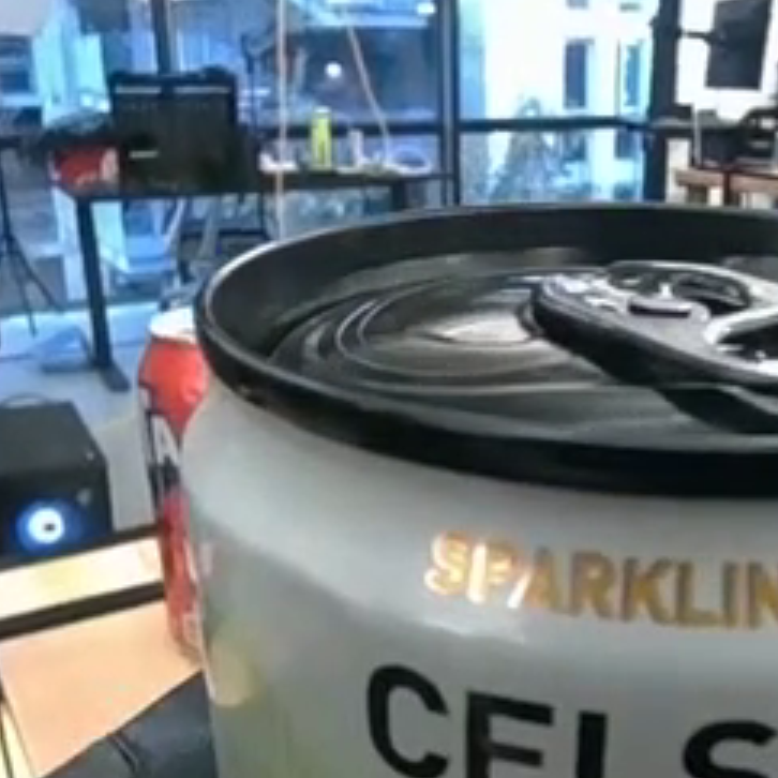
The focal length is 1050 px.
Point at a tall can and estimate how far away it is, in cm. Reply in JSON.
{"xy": [171, 374], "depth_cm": 34.0}
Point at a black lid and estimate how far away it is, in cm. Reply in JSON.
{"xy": [622, 348], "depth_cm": 6.1}
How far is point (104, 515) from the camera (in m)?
2.02
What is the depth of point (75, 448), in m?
2.05
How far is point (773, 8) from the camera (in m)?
3.67
